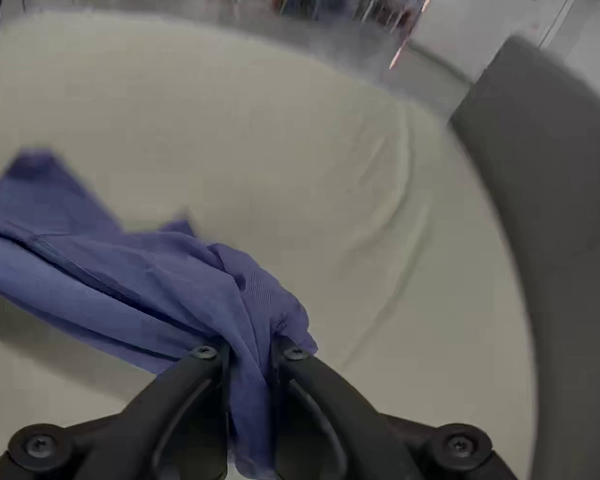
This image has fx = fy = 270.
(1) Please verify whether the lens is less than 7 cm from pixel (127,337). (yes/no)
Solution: no
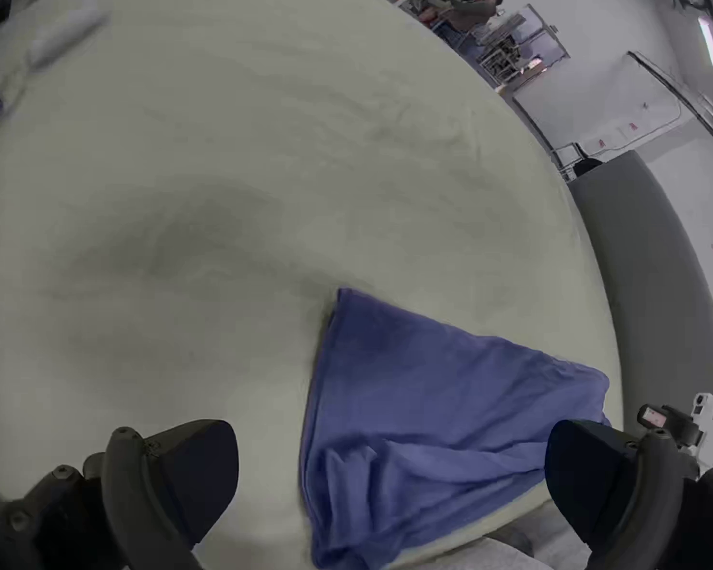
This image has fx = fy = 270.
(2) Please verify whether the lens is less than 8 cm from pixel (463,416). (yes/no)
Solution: no
